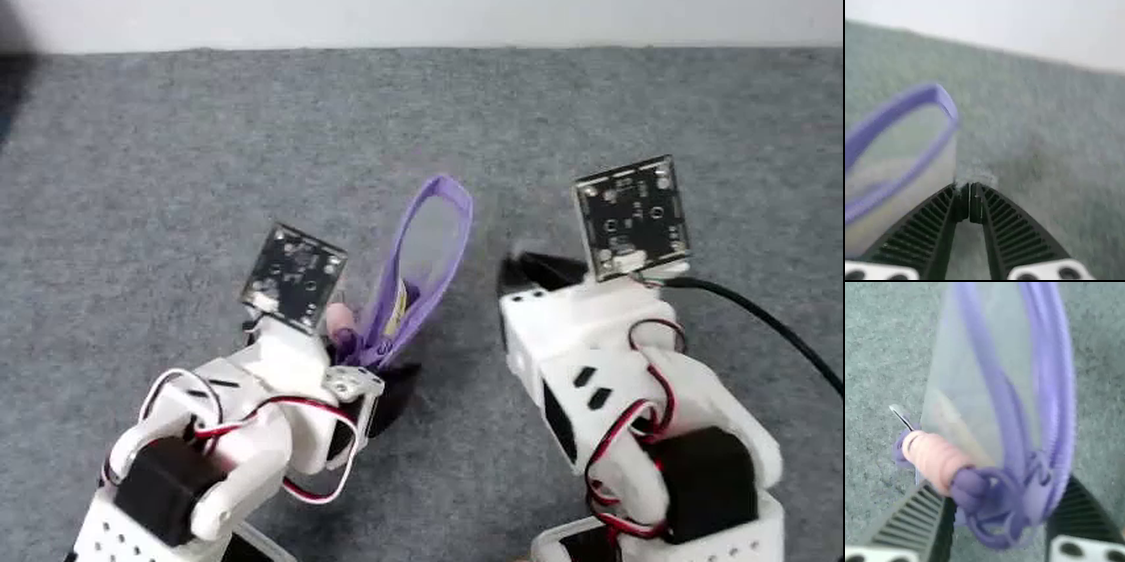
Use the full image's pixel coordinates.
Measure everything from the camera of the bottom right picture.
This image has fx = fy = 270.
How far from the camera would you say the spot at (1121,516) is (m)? 0.276 m
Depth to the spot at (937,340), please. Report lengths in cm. 33.6 cm
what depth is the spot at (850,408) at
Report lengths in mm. 292 mm
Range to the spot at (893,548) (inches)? 3.0 in
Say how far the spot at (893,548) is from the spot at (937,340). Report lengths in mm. 298 mm
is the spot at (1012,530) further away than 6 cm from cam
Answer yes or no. yes
